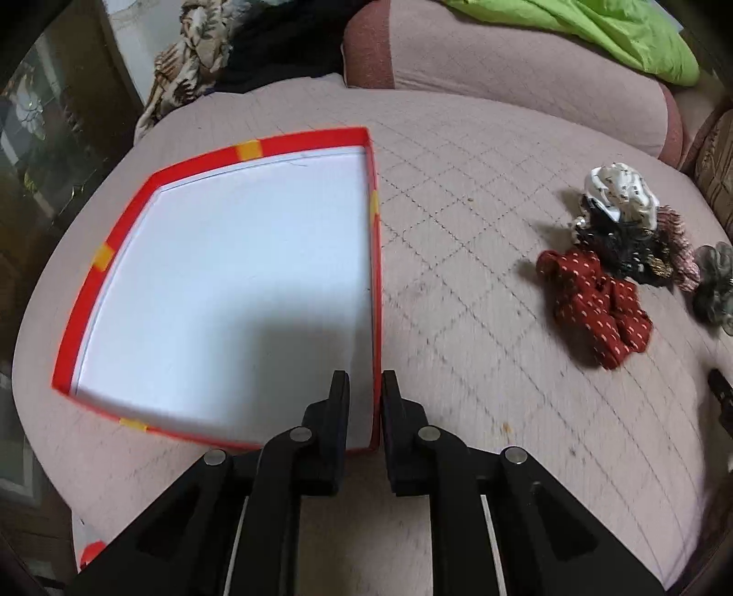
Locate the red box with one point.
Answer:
[372,294]

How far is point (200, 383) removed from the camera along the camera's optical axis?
14.6cm

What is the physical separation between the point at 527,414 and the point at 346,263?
14.4 cm

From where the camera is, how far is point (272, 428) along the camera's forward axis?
0.133 m

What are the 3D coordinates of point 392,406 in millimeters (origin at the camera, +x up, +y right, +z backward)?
(-33, 9, -90)

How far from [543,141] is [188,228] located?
44.0cm

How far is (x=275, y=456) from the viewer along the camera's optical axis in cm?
6.5

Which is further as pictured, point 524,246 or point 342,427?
point 524,246

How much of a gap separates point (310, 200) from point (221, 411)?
17.0cm

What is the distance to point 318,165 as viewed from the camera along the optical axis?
24.1 cm

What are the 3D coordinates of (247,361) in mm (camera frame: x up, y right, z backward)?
(-31, -69, -154)

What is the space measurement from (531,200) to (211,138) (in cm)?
44.6

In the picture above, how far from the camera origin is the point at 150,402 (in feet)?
0.446

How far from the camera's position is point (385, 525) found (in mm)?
106

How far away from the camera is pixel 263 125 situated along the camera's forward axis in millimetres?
331

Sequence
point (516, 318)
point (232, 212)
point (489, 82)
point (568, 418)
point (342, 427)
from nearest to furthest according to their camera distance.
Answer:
point (342, 427), point (568, 418), point (516, 318), point (232, 212), point (489, 82)

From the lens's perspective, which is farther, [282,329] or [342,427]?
[282,329]

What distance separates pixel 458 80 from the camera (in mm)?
371
